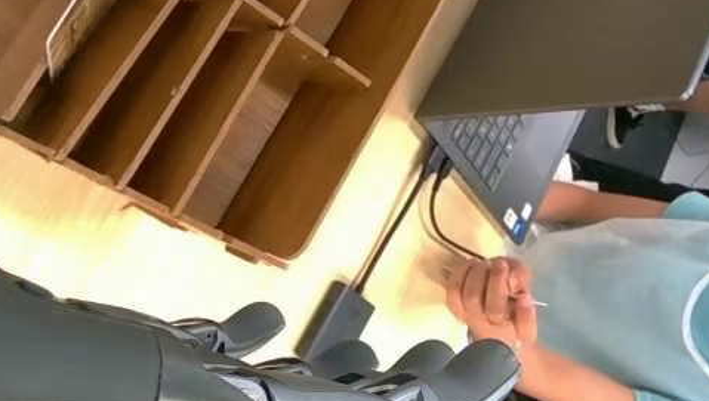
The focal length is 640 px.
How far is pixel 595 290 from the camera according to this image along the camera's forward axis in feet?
3.064

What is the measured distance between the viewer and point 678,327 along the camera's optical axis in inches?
33.42

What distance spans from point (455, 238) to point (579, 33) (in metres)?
0.259

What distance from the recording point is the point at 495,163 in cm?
63.5

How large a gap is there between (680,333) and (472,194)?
42.0 centimetres

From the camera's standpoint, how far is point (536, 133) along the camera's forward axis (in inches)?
26.85

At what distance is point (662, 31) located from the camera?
0.375 m

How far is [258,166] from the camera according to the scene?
348mm

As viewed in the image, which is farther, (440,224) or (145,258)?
(440,224)

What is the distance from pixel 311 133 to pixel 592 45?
20.9 cm

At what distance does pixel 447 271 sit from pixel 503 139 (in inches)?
5.63

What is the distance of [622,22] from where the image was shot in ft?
1.333

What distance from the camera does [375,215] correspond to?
1.777ft

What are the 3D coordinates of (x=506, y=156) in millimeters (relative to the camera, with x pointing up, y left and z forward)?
(46, -156, 650)

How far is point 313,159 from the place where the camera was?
323 millimetres

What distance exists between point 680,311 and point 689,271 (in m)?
0.059

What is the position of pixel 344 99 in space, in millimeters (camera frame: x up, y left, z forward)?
(53, 5, 332)

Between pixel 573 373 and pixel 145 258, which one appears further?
pixel 573 373

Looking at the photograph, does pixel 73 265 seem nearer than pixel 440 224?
Yes

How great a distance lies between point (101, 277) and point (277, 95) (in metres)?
0.150

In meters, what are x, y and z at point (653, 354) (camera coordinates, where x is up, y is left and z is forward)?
(-0.208, -0.404, 0.859)
